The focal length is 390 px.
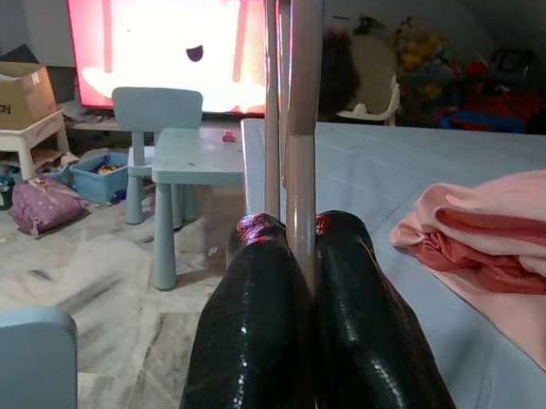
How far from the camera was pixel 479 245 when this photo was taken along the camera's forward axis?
0.269m

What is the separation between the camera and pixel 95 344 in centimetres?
111.6

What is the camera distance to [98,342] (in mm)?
1123

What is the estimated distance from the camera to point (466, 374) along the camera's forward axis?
20.1 centimetres

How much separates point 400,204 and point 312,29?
14.29 inches

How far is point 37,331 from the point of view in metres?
0.344

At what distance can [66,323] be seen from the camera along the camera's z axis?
0.359 metres

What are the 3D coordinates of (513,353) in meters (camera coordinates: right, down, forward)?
(0.134, 0.083, 0.217)

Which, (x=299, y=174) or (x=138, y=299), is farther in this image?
(x=138, y=299)

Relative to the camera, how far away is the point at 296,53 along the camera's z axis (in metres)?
0.079

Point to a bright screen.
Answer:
[171, 46]

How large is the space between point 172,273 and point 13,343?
3.320ft

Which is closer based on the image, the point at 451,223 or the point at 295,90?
the point at 295,90

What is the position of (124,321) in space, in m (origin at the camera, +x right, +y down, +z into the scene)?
(-0.467, 0.367, 1.207)

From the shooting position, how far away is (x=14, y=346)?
339 mm

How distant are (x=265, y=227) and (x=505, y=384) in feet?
0.603

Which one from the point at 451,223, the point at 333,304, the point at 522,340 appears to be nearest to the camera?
the point at 333,304

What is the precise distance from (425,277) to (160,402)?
91.2 cm
